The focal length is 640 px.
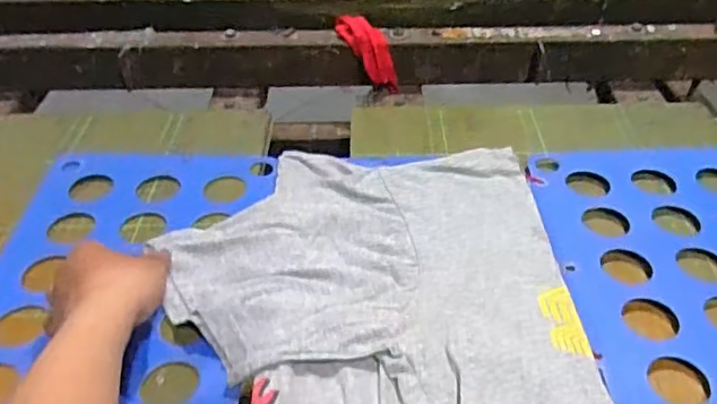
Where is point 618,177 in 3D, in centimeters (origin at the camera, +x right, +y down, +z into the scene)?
(24.3, -2.3, 59.0)

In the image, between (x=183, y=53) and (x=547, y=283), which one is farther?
(x=183, y=53)

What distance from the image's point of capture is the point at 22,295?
0.51m

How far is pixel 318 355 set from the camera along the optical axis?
1.381 ft

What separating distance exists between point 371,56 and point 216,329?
1.327 ft

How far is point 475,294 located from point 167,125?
0.39m

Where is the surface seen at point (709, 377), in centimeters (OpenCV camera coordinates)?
(24.0, 12.0, 42.5)

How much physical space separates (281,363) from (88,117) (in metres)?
0.43

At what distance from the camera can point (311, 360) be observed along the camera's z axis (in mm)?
419

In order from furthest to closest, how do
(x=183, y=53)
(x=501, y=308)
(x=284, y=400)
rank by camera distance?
(x=183, y=53) → (x=501, y=308) → (x=284, y=400)

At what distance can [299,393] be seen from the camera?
40.4cm

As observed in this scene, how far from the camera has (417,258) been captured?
498 mm

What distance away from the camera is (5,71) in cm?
76.0

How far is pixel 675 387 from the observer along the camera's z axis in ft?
1.38

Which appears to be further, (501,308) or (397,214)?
(397,214)

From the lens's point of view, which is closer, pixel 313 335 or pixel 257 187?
pixel 313 335

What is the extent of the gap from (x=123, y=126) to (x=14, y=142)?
0.11m

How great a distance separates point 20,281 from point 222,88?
34.2cm

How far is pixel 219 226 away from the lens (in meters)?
0.55

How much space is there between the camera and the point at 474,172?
0.58 metres

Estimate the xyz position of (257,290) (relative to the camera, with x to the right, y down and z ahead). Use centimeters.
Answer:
(-7.4, 6.5, 47.2)

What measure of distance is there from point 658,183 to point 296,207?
0.33 m

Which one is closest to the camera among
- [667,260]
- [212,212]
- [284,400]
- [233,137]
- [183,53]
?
[284,400]
